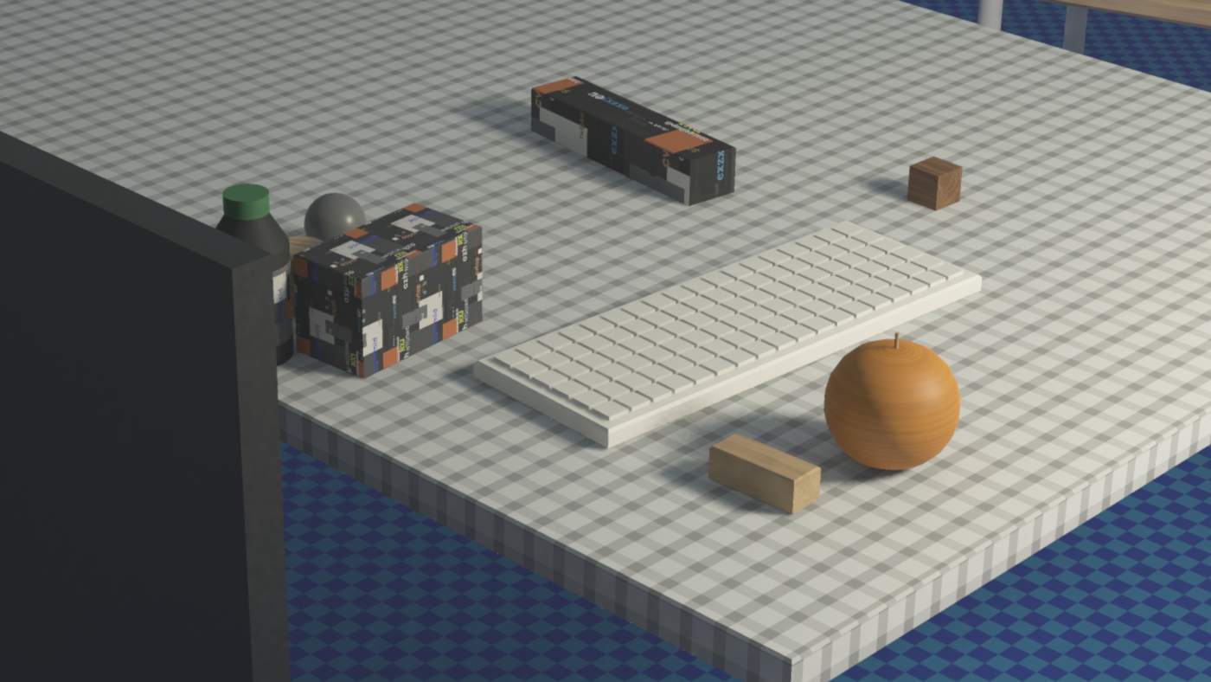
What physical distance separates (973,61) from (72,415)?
1.307 m

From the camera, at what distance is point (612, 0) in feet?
7.912

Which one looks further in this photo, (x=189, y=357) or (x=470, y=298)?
(x=470, y=298)

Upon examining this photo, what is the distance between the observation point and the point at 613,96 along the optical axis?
2.082 m

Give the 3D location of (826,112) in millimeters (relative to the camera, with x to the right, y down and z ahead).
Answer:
(183, -188, 2162)

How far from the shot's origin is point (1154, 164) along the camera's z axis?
207.2cm

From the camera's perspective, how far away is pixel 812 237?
1.889m

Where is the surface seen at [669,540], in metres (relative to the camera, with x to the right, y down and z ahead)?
(0.037, 0.117, 1.532)

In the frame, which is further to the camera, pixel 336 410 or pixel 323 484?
pixel 323 484

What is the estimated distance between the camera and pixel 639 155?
2010 millimetres

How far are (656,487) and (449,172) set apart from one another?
1.699 ft

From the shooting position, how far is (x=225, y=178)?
6.608 feet

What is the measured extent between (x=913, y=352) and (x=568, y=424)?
0.735 feet

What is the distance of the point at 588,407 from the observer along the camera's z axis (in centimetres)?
164.7

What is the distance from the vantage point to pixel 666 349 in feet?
5.657

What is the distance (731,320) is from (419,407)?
0.746 feet

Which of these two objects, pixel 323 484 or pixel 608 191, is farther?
pixel 323 484

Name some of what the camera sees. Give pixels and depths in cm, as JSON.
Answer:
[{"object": "ball", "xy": [333, 216], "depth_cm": 186.2}]
